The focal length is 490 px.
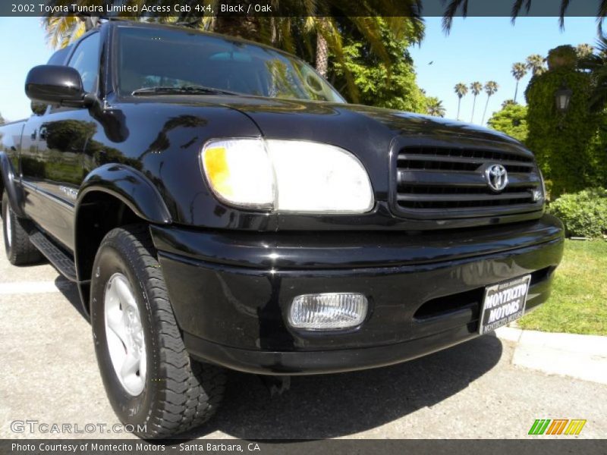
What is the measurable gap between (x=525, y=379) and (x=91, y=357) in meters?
2.42

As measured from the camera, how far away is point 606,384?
2.67 metres

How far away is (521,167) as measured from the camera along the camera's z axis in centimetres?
242

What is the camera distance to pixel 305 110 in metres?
1.97

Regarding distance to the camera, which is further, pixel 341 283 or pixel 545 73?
pixel 545 73

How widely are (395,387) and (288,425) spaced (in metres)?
0.64

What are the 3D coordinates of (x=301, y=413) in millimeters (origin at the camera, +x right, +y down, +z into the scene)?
(-9, 859, 2283)

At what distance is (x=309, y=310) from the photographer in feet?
5.26

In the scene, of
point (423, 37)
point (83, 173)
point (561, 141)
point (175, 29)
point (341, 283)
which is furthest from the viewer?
point (423, 37)

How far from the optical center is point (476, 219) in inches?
80.8

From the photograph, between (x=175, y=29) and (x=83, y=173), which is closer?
(x=83, y=173)

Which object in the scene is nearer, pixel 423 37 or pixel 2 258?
pixel 2 258

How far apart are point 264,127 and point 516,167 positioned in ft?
4.34

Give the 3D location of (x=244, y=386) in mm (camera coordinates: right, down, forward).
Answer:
(-296, 801, 2494)

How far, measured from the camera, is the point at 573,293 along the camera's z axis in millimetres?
4219

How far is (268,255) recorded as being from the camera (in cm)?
154

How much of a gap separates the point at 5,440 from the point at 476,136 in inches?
92.0

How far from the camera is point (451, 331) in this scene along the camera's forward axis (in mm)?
1928

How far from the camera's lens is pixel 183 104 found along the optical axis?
6.52 feet

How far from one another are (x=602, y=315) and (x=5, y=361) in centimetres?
397

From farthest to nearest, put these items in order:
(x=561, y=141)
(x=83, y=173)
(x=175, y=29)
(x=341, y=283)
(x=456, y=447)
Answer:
(x=561, y=141), (x=175, y=29), (x=83, y=173), (x=456, y=447), (x=341, y=283)

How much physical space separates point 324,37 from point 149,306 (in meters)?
10.2

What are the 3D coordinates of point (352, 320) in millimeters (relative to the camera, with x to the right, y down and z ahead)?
(164, 311, 1657)
